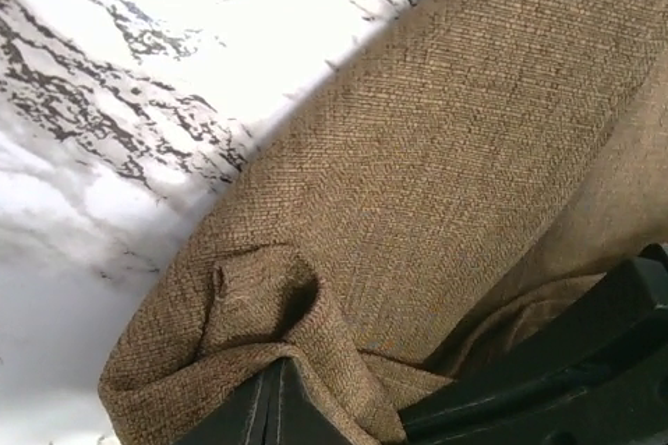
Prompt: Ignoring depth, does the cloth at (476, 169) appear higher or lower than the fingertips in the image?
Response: Higher

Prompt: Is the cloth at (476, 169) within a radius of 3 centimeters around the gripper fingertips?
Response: No

